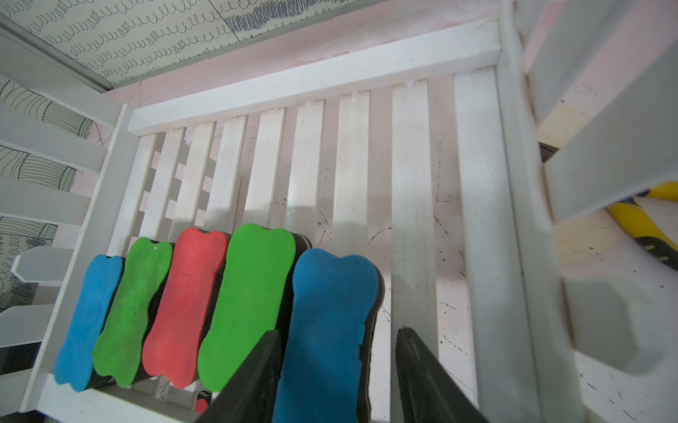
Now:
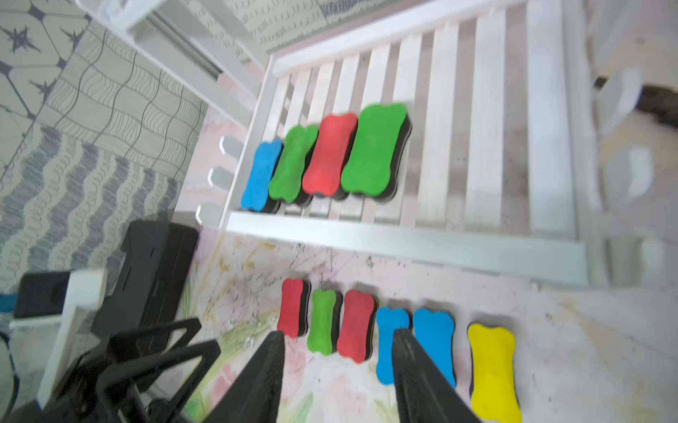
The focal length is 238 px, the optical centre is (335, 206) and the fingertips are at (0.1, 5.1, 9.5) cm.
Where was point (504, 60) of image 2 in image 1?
[430, 162]
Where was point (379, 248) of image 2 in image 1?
out of view
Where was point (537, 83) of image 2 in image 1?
[474, 208]
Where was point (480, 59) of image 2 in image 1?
[399, 155]
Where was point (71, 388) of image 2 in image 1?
out of view
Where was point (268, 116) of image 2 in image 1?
[122, 199]
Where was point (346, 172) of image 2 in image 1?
[206, 350]
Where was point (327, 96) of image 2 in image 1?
[202, 178]
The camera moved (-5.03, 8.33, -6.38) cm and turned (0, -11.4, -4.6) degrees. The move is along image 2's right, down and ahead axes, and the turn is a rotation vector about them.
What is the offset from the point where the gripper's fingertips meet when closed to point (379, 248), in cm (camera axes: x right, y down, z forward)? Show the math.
In image 1: out of view, so can't triangulate
Estimated depth: about 16.4 cm
Right of the camera: about 3.0 cm
Down from the camera: about 2.7 cm
From the fingertips = (right, down, depth) - fingertips = (3.0, 2.7, 16.4) - (0.1, 5.1, 9.5) = (2.9, -2.4, 6.9) cm
Would closing now pinch that exact spot? no
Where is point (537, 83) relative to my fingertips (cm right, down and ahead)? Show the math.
In image 1: (474, 208)
Lens distortion: small
Without the rotation = (474, 208) rotated by (0, 11.4, 4.6) degrees = (546, 223)
Disparity in y = 223 - 83 = 140 px
Pixels from centre = 223 - 206 = 17 px
Depth = (focal length * move down - pixels from centre * move ahead) / disparity = (238 * 8.33 - 17 * (-6.38)) / 140 = (1982.54 - (-108.46)) / 140 = 2091 / 140 = 14.9 cm
Right of the camera: about 12.7 cm
Down from the camera: about -7.3 cm
From the fingertips = (right, down, depth) - fingertips = (12.7, -7.3, 14.9) - (0.1, 5.1, 9.5) = (12.6, -12.4, 5.4) cm
Would closing now pinch that exact spot? no
